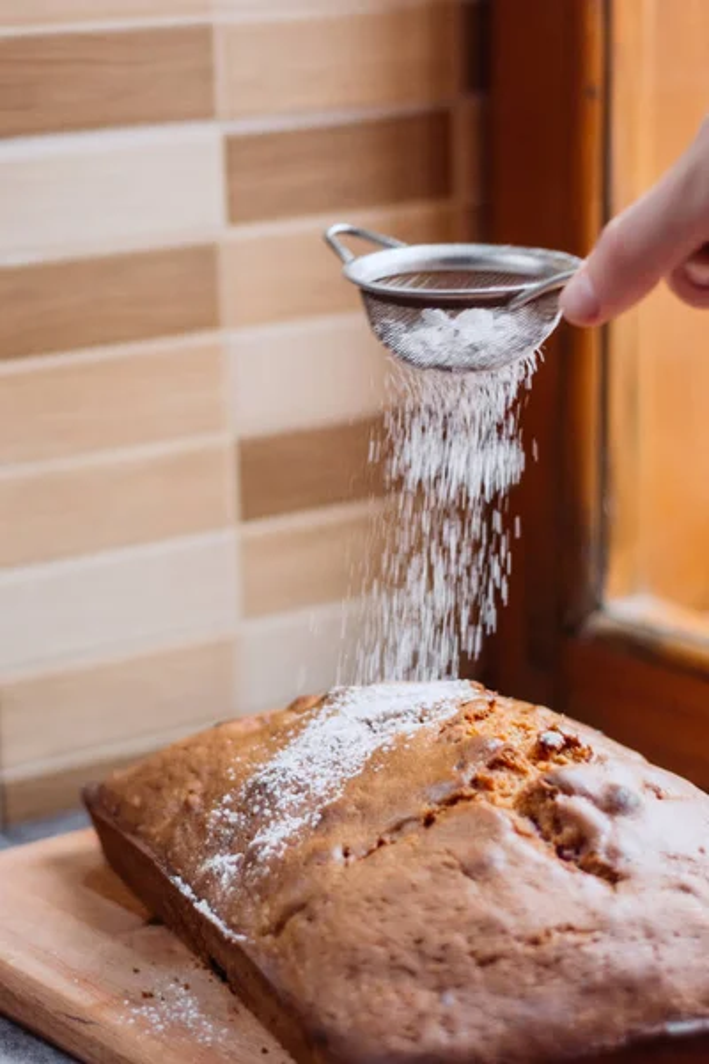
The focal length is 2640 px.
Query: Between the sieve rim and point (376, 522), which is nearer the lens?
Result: the sieve rim
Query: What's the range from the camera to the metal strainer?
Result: around 819 mm
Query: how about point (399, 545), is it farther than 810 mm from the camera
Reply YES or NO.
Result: YES
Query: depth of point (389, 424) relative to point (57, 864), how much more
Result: around 151 mm
